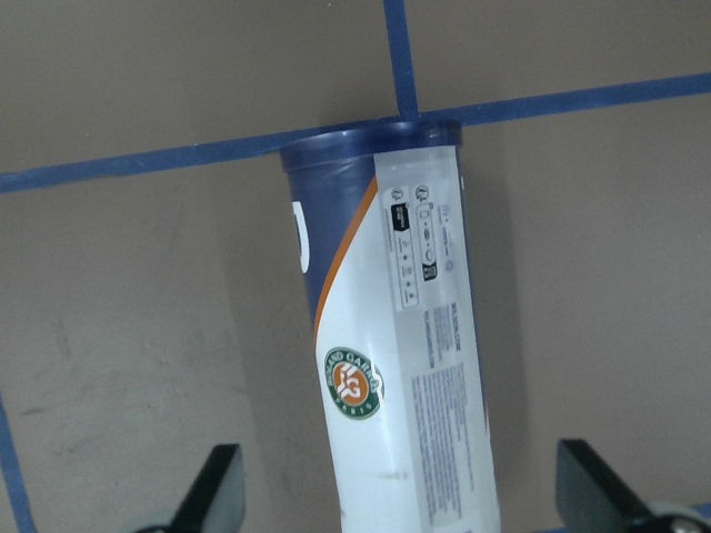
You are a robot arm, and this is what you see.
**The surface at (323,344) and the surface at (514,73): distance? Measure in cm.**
16.2

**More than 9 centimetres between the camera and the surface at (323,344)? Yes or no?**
Yes

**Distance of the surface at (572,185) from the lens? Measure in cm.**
26.3

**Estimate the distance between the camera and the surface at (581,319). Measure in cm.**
27.4

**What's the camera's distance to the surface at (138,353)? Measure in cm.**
26.9

